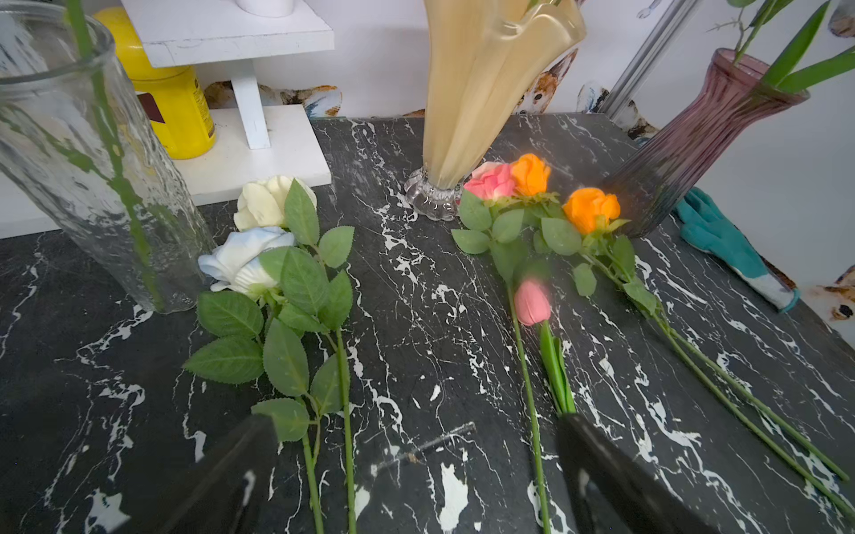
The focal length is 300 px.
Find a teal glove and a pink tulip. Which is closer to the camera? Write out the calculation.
Teal glove: at (722, 240), depth ~ 47.3 cm
Pink tulip: at (532, 303), depth ~ 31.8 cm
Compare the depths: 31.8 < 47.3
Closer to the camera: pink tulip
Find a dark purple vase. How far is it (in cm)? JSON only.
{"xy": [694, 139], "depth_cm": 36.1}
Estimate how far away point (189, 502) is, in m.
0.063
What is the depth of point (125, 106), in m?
0.164
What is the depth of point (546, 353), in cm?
31.0
